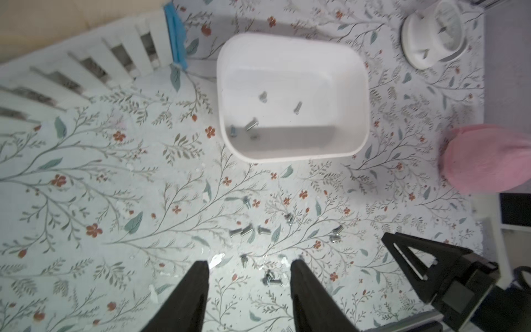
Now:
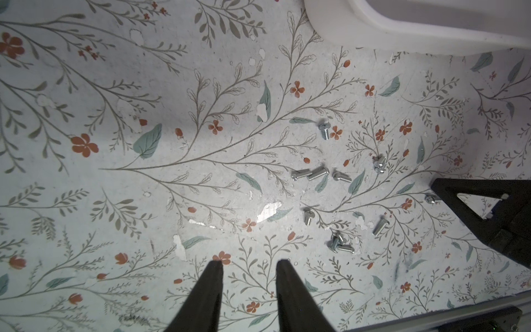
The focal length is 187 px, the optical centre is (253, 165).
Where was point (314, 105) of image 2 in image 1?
[238, 188]
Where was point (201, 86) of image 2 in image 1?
[167, 187]
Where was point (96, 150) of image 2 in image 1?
[101, 232]
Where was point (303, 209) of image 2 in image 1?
[240, 256]
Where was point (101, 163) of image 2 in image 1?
[103, 240]
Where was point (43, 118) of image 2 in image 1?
[71, 217]
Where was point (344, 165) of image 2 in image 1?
[265, 223]
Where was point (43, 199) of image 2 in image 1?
[63, 268]
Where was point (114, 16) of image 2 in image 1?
[117, 158]
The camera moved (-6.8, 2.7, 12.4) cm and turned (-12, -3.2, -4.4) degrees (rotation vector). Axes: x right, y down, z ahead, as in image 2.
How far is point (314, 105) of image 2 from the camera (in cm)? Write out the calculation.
In image 1: (238, 188)
Lens distortion: small
Corrected for the turn = (238, 188) rotated by (12, 3.2, 4.4) degrees = (248, 148)
Disparity in x = 248 - 314 = -66 px
Pixels from centre = 248 - 253 = -5 px
Depth = (focal length × move right - pixels from centre × move ahead) / disparity = (187 × (-6.8) - (-5) × 12.4) / (-66) = (-1271.6 - (-62)) / (-66) = -1209.6 / (-66) = 18.3 cm
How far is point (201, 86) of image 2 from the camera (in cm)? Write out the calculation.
In image 1: (167, 187)
Lens distortion: small, but non-square pixels can throw off triangulation
Estimated depth ≈ 16.3 cm
